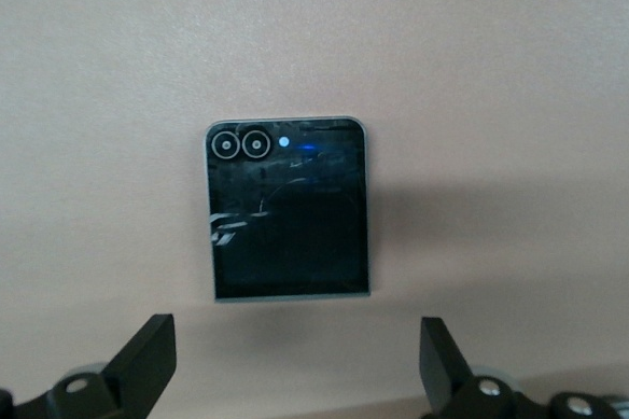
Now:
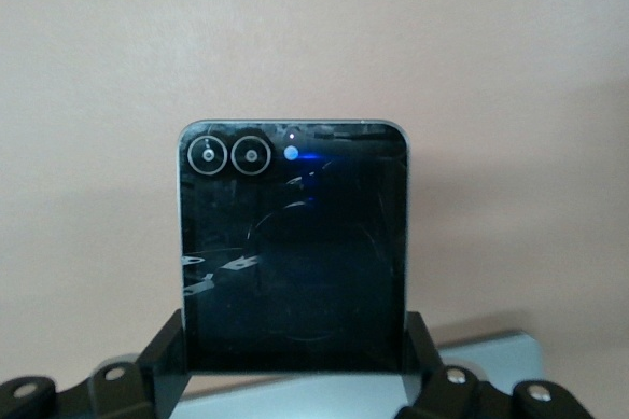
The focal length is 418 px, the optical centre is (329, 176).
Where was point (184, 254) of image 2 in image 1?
moved
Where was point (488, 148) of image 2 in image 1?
[581, 114]
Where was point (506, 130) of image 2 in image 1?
[610, 88]
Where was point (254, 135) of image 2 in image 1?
moved
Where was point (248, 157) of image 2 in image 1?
moved
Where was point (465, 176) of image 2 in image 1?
[544, 155]
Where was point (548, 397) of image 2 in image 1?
on the gripper
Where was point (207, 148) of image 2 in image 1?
moved
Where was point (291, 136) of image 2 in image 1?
moved
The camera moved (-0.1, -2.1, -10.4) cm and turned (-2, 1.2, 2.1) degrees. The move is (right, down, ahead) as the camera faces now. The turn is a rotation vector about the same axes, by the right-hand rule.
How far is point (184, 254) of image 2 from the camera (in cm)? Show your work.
Match in image 1: it moved, so can't triangulate
Estimated depth ≈ 14.0 cm
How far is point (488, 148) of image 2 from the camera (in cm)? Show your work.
Match in image 1: (581, 114)
Lens distortion: small
Corrected for the turn = (581, 114) rotated by (2, -1.2, -2.1) degrees = (568, 91)
Disparity in x = 568 − 488 = 80 px
Pixels from centre = 568 − 329 = 239 px
Depth = (focal length × move right − pixels from centre × move ahead) / disparity = (418 × (-0.1) − 239 × (-10.4)) / 80 = (-41.8 − (-2485.6)) / 80 = 2443.8 / 80 = 30.5 cm
